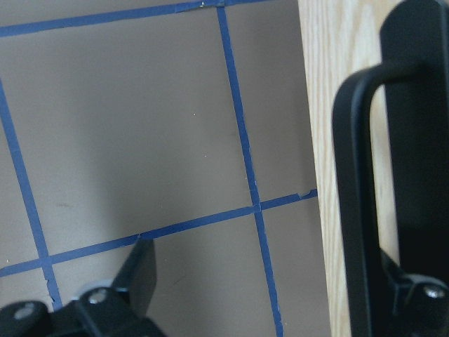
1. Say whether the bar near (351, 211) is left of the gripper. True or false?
false
